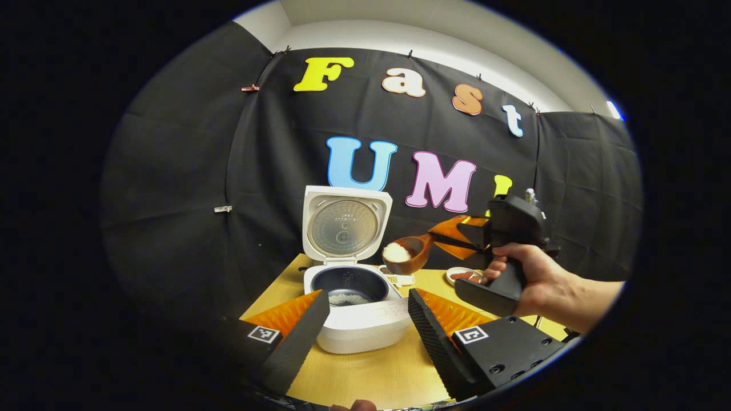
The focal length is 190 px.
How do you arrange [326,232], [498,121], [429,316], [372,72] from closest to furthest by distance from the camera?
[429,316], [326,232], [372,72], [498,121]

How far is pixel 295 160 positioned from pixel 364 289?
0.677 m

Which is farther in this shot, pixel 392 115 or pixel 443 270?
pixel 443 270

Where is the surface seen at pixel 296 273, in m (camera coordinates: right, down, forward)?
(-0.285, 0.299, 0.674)

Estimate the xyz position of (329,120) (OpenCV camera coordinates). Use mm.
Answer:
(-167, -470, 744)

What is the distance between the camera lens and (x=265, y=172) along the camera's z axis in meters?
0.769

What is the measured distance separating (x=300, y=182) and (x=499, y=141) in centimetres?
113.8

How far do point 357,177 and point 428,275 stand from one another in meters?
0.611

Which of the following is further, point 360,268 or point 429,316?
point 360,268

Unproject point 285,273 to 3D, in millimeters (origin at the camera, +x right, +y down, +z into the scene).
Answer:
(-327, 297, 656)

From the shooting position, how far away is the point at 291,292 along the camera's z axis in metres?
0.537

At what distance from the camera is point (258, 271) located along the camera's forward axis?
85.2cm

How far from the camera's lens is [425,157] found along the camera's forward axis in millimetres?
804

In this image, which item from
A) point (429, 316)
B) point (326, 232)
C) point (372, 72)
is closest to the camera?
point (429, 316)

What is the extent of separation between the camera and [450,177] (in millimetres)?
826

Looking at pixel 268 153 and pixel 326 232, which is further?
pixel 268 153

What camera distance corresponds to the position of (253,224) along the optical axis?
0.803 m

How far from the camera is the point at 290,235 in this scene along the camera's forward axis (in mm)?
838

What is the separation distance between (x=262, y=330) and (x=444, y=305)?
118 millimetres

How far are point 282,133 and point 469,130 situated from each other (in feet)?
3.116

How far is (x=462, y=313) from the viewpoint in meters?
0.089

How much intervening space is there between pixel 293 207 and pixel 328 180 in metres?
0.218

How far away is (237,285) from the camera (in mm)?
776
